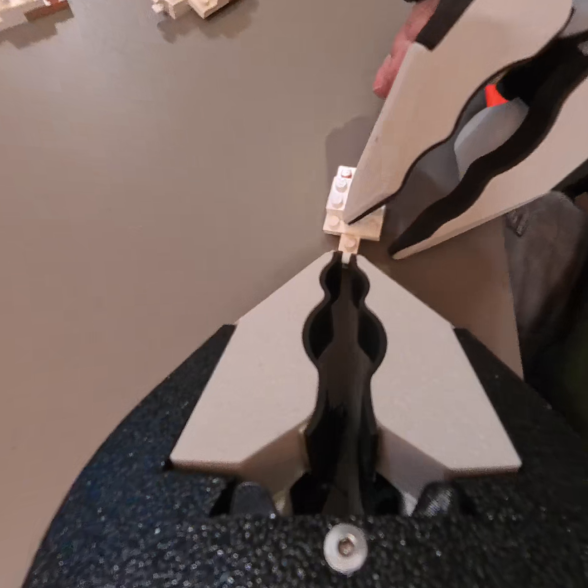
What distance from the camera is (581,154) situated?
0.377ft

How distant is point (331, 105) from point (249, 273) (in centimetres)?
9.1

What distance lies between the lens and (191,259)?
5.63 inches

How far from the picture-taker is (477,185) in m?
0.127

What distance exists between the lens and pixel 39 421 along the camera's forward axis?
0.123 m

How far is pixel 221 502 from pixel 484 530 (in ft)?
0.132

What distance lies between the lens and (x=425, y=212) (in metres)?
0.146

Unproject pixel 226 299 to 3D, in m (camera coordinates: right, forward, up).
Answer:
(-0.024, 0.142, -0.002)

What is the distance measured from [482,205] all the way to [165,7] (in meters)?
0.153

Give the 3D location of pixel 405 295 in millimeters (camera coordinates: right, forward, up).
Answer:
(34, 103, 0)

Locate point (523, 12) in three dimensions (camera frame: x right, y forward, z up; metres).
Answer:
(0.063, 0.092, 0.078)

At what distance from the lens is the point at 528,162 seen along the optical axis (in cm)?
11.8

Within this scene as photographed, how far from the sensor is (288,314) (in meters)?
0.101

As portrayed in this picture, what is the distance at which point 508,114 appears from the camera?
0.139 m

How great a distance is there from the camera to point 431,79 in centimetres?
10.4
